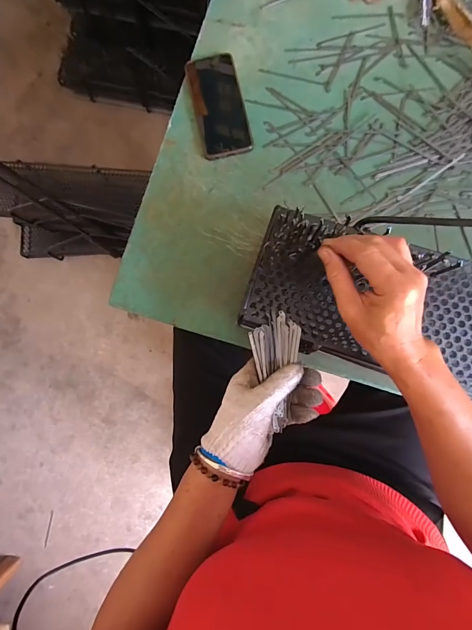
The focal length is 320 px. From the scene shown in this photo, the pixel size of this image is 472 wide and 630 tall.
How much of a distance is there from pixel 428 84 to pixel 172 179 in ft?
1.355

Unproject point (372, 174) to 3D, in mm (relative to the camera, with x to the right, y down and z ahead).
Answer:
(200, -205, 464)

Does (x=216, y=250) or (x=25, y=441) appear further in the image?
(x=25, y=441)

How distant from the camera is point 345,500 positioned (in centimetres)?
35.6

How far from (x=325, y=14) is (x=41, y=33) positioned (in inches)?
52.48

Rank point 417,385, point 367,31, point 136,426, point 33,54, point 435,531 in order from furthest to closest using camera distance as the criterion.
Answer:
point 33,54 > point 136,426 > point 367,31 > point 435,531 > point 417,385

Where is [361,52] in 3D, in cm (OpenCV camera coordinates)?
(19.8, -41.2, 49.9)

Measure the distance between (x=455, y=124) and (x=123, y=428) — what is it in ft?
3.714

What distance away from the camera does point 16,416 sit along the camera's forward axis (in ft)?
3.541

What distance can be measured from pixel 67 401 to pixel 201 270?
868 millimetres

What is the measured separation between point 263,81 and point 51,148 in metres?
1.111

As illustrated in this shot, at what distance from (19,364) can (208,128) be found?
3.468 feet

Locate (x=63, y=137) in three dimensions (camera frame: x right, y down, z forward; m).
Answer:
(-0.672, -0.691, 1.224)

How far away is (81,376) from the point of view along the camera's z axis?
106.9 cm

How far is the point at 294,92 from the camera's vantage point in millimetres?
494

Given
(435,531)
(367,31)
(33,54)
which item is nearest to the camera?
(435,531)

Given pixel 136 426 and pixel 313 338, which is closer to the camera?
pixel 313 338

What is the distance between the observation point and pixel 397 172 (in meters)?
0.465

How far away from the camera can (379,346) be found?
0.914 feet

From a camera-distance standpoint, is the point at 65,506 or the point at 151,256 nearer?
the point at 151,256

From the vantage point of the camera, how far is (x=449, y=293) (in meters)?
0.357

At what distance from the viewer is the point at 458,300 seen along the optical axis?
0.356 m

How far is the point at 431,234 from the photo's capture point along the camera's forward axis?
459 millimetres
